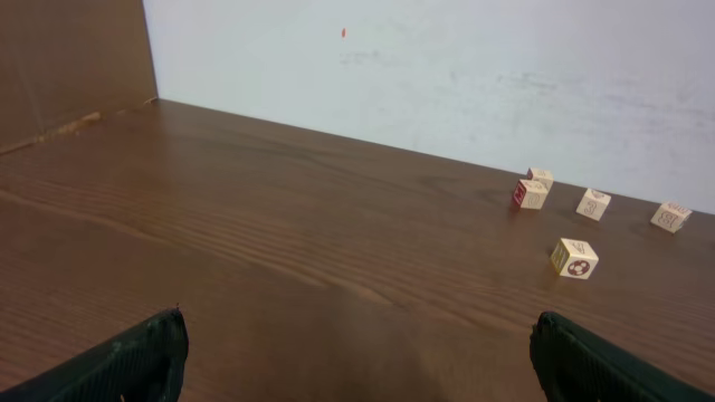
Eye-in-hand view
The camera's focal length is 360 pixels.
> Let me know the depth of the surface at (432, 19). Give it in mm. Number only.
516
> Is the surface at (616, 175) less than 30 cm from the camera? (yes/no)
no
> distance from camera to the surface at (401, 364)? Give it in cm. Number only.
27.6
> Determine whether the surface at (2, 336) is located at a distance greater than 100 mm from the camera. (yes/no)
yes
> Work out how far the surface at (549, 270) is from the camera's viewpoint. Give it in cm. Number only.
39.2
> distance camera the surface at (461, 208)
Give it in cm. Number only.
48.3
